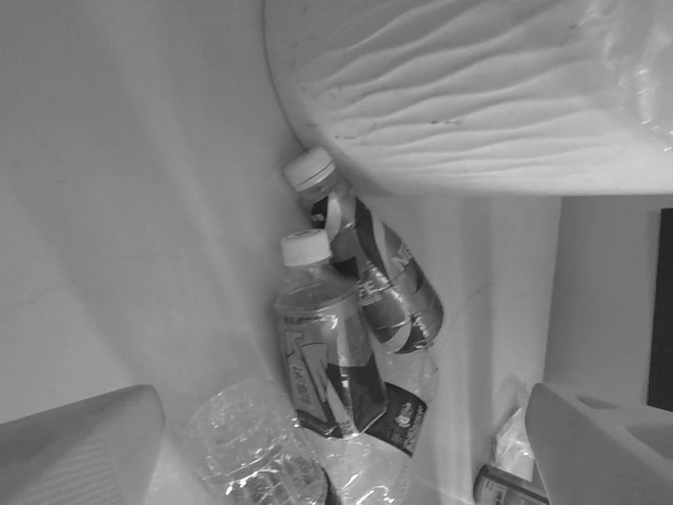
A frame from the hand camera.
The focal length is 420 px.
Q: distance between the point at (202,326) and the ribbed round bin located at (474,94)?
About 19.6 centimetres.
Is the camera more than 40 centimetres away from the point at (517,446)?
yes
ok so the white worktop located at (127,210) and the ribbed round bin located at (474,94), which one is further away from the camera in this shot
The white worktop lies farther out.
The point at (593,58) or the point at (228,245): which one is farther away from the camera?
the point at (228,245)
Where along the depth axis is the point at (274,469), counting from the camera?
The point at (274,469) sits about 25.8 centimetres away.
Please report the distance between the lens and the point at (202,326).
About 25.0 centimetres from the camera.
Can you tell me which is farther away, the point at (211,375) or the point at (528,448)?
The point at (528,448).
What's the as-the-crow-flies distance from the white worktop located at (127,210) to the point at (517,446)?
That's roughly 58.3 centimetres.
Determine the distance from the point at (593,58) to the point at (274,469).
Somewhere around 26.6 centimetres.
